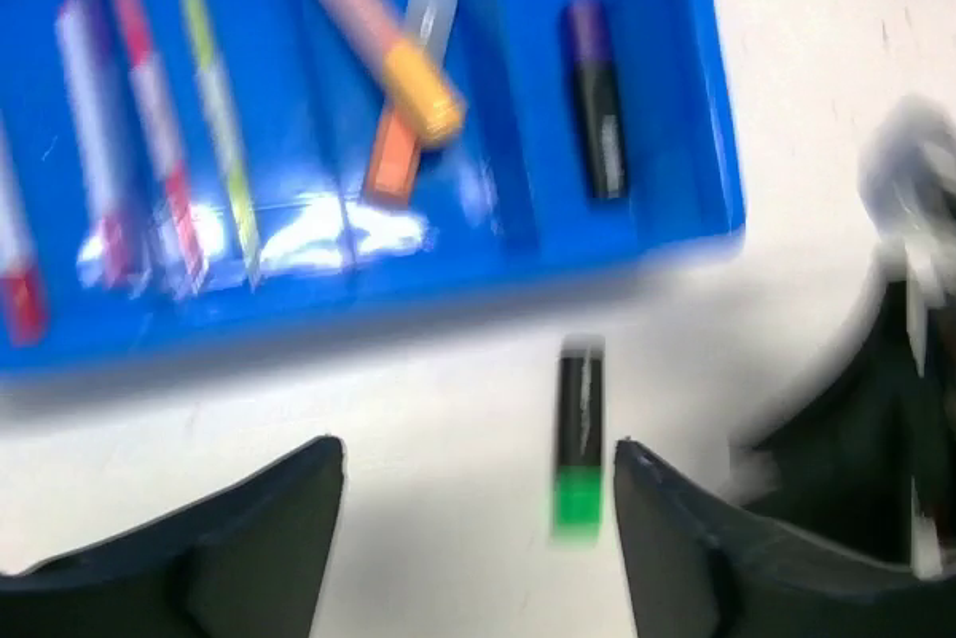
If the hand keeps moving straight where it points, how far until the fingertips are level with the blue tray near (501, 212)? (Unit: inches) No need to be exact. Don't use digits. Eight inches.
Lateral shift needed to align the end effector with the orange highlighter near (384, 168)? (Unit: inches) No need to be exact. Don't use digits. Left by two inches.
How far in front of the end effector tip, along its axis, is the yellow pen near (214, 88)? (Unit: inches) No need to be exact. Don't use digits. Eight inches.
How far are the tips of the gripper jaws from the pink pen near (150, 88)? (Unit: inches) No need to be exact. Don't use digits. Ten inches.
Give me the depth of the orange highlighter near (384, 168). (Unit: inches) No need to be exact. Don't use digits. Twelve inches.
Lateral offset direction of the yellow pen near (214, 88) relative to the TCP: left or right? Left.
